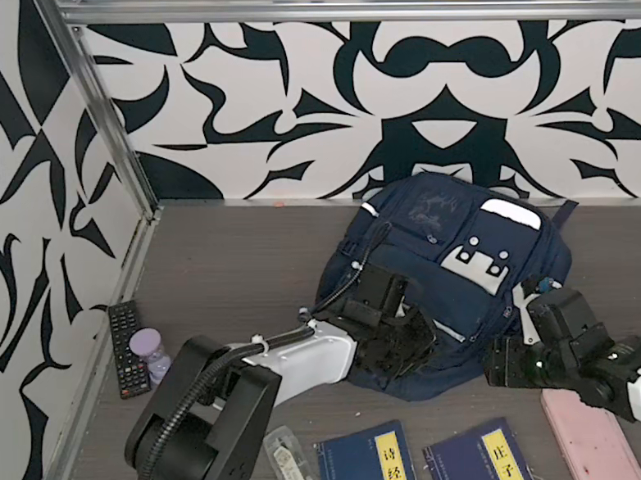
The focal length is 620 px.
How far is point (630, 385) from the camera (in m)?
0.610
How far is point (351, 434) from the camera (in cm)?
92.5
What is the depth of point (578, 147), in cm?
119.4
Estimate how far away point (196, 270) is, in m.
1.132
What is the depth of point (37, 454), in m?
0.935
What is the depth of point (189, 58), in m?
1.039
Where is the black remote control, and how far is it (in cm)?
(124, 316), 104.0 cm
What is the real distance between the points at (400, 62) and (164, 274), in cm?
59.8
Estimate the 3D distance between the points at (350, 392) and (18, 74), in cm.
66.7
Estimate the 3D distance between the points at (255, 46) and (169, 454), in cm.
74.2
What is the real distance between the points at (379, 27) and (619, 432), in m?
0.730
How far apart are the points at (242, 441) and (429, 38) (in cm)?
74.5
